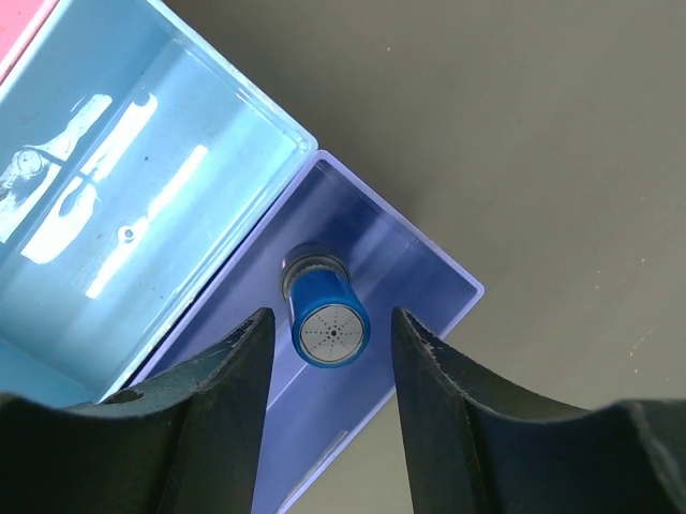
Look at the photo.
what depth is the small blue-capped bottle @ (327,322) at The camera is 142 mm from the small blue-capped bottle @ (327,322).
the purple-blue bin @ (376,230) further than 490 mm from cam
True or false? False
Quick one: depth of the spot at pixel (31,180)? The camera is 176 mm from the spot at pixel (31,180).
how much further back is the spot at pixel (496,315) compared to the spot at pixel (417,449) About 125 mm.
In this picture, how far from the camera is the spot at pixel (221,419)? It's about 81 mm away.
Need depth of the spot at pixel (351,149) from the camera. It's roughly 194 mm from the lens.
